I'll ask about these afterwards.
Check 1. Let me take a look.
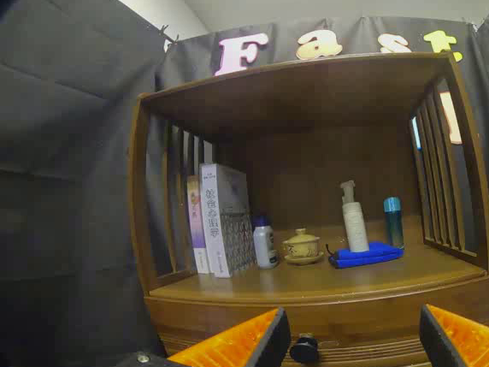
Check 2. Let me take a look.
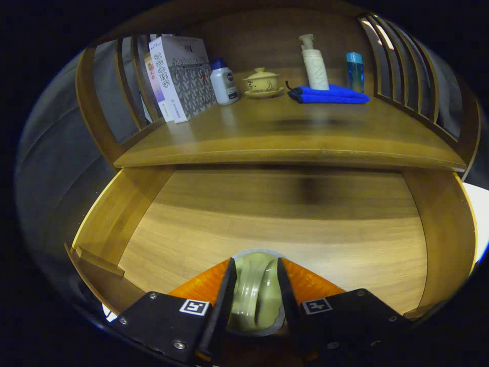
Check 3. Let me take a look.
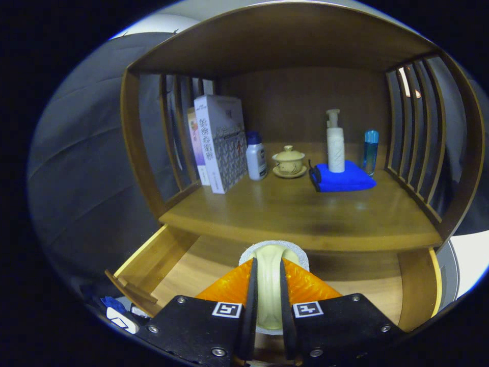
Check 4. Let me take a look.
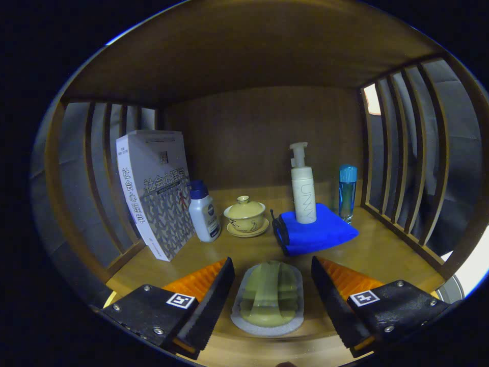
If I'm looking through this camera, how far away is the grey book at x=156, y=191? 262 mm.
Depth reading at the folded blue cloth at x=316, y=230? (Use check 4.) The depth is 275 mm.
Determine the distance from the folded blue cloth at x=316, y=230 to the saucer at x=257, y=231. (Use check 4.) Somewhere around 112 mm.
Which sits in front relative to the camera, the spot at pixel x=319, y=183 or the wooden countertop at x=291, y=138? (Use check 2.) Should be the wooden countertop at x=291, y=138.
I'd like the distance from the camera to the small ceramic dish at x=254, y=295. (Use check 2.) Close to 100 mm.
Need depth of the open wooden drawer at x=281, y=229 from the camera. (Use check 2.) Roughly 208 mm.
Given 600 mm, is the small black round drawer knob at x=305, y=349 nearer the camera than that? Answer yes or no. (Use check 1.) yes
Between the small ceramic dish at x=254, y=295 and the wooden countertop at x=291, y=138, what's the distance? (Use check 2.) Estimated: 167 mm.
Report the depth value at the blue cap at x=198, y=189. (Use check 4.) Close to 299 mm.
